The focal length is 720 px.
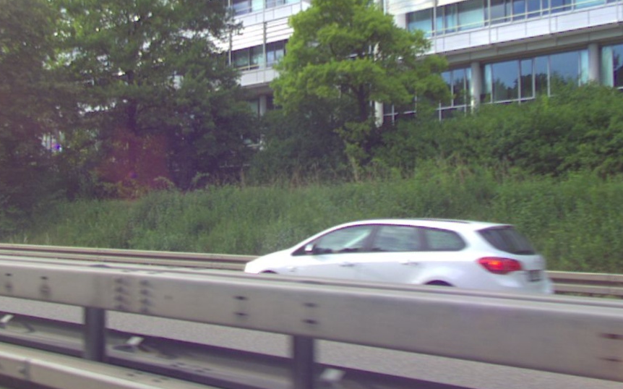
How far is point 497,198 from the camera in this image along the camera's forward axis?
1806 cm

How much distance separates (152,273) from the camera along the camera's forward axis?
16967 mm

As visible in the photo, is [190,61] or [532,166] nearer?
[532,166]

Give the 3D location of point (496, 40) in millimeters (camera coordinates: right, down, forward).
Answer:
(8410, -6921, 35111)

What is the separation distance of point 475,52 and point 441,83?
9.95 m

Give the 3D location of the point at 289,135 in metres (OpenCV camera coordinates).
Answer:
(-1.01, -2.49, 31.35)

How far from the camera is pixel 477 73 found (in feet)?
118

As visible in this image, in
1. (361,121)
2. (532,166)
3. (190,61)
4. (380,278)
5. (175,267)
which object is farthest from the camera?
(190,61)

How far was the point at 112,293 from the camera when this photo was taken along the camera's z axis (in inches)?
568

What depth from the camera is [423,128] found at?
25.3 metres

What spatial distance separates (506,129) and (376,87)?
4.86m

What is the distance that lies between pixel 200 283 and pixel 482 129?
10.2 metres

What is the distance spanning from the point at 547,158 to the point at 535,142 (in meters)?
0.63

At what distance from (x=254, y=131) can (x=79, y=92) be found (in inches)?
355

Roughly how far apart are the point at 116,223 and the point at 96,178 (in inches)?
442

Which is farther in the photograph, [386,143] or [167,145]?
[167,145]

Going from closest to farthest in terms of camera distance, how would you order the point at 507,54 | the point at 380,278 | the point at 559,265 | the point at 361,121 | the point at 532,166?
the point at 559,265
the point at 380,278
the point at 532,166
the point at 361,121
the point at 507,54

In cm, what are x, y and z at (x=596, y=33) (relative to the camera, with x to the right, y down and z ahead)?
(1196, -665, 3276)

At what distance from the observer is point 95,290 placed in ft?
49.5

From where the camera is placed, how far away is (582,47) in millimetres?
33819

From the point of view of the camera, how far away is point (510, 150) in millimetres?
22162

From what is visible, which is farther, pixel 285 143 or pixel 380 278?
pixel 285 143

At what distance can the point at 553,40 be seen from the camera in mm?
33736
